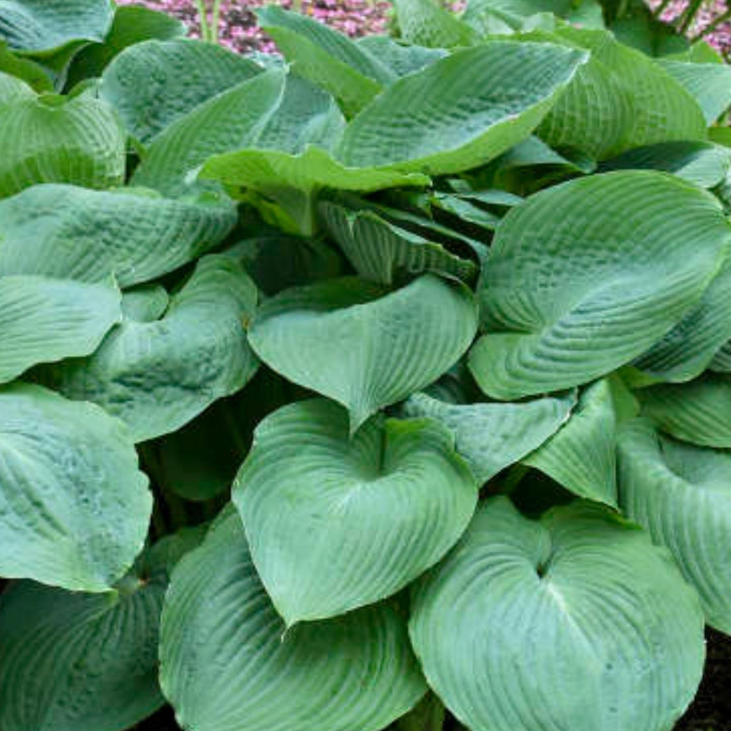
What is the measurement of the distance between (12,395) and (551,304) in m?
0.72

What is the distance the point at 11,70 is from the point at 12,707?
1174 mm

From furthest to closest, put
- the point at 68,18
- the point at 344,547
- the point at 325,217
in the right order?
the point at 68,18
the point at 325,217
the point at 344,547

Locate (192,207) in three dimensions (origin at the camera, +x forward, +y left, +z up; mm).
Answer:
(2144, 250, 229)

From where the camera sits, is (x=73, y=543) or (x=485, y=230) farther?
(x=485, y=230)

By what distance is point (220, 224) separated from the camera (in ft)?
7.07

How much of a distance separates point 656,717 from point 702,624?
0.15 meters

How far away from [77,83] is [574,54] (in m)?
1.10

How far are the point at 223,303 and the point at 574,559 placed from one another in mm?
590

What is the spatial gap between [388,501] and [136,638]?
0.42 m

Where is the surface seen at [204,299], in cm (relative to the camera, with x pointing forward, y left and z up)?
(205, 22, 9)

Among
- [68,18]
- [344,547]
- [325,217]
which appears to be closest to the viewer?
[344,547]

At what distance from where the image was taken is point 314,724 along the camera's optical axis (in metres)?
1.73

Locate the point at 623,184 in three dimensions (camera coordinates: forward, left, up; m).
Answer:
(2.02, -0.35, 0.25)

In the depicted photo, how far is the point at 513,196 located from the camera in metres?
2.15

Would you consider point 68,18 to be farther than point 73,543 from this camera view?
Yes

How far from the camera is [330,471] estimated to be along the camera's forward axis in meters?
1.86

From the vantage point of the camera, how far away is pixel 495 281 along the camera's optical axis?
2048 mm

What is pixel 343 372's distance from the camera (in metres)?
1.87

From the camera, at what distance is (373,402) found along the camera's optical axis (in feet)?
6.15

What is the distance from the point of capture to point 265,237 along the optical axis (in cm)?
220

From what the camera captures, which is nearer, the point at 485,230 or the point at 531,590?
the point at 531,590

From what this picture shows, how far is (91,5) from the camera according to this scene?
276cm
